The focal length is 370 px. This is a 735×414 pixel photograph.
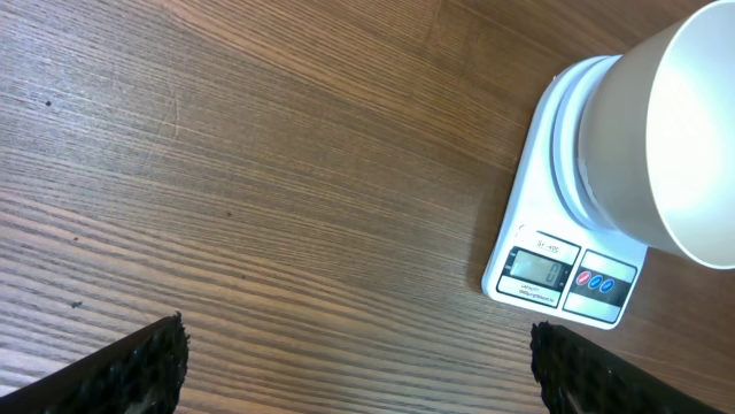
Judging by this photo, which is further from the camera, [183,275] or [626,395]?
[183,275]

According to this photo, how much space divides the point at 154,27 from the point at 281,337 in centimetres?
20.4

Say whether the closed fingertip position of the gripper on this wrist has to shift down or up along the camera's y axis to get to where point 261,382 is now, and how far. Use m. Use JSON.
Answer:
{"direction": "down", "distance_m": 0.080}

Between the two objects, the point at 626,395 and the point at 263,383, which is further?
the point at 263,383

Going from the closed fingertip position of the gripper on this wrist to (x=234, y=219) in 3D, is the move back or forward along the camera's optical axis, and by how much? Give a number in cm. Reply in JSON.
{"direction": "forward", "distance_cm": 13.7}

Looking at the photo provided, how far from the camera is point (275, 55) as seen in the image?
0.236 m

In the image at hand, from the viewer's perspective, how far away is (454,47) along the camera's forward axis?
27.9cm

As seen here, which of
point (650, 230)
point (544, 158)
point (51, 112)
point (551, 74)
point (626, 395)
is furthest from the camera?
point (551, 74)

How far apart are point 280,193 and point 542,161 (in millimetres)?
196

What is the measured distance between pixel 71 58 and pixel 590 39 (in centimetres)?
38.4

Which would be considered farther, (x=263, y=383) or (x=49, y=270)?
(x=263, y=383)

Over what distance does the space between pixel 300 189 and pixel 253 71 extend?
0.258 ft

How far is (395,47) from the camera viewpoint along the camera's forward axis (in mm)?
263

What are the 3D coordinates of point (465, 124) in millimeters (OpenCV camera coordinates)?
(75, -64, 286)

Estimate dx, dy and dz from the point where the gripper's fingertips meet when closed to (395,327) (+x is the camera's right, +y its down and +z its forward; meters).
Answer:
(0.021, 0.054, 0.178)

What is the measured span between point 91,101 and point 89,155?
3.0cm

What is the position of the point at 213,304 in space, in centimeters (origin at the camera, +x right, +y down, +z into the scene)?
(-9.6, 6.0, 23.0)

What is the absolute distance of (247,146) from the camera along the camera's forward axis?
0.233m

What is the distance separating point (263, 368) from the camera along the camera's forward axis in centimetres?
24.3

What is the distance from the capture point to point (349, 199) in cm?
25.7

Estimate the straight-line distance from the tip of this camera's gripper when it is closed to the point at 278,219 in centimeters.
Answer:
15.9

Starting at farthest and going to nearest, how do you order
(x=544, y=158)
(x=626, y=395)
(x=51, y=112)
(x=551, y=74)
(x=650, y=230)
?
(x=551, y=74)
(x=544, y=158)
(x=650, y=230)
(x=51, y=112)
(x=626, y=395)

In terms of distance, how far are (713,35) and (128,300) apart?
412 mm

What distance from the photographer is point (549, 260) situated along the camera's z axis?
0.294 m

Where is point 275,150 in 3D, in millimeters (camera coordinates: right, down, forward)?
(-60, -37, 239)

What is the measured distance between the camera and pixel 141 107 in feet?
0.698

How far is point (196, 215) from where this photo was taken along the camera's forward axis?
0.739 ft
